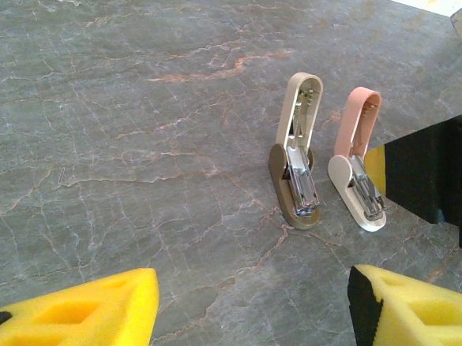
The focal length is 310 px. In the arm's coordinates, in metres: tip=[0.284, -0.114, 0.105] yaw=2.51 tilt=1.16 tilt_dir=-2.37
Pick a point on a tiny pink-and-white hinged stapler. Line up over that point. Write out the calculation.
Tiny pink-and-white hinged stapler: at (358, 192)
Spot straight below the gripper: (190, 338)
Offset right in the picture ~ 0.119 m
Offset up in the picture ~ 0.110 m
Picture right, in the arm's axes = (cos(yaw), sin(yaw)) = (cos(2.51), sin(2.51)) = (-0.807, 0.590)
Picture up, in the arm's axes = (-sin(yaw), cos(yaw)) = (-0.590, -0.807)
Move = offset right * picture right + offset up * picture up = 0.119 * (-0.807, 0.590) + 0.110 * (-0.590, -0.807) = (-0.161, -0.019) m
New position = tip + move = (0.284, -0.114) + (-0.161, -0.019) = (0.123, -0.133) m
Length of the move = sqrt((-0.161)**2 + (-0.019)**2) = 0.162 m
Already lined up (within 0.02 m)? 0.162 >= 0.02, so no
